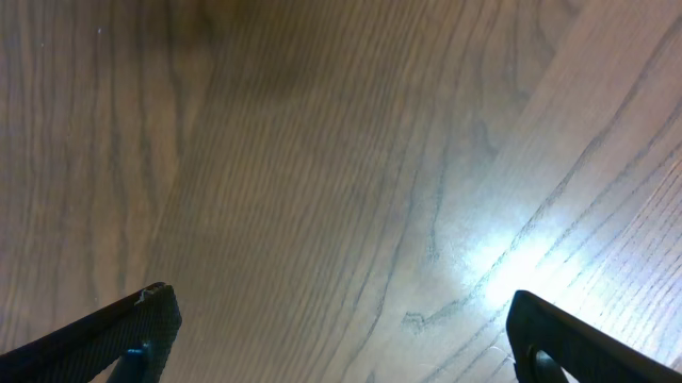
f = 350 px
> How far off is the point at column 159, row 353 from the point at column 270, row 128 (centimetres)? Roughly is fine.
about 15 cm
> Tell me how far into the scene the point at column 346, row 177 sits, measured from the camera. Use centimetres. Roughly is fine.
about 22 cm
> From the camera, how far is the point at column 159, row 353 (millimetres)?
about 87 mm
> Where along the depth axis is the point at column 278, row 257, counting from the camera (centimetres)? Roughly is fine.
about 24 cm
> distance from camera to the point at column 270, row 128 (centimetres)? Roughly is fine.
about 21 cm
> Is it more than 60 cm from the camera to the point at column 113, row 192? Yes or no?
no
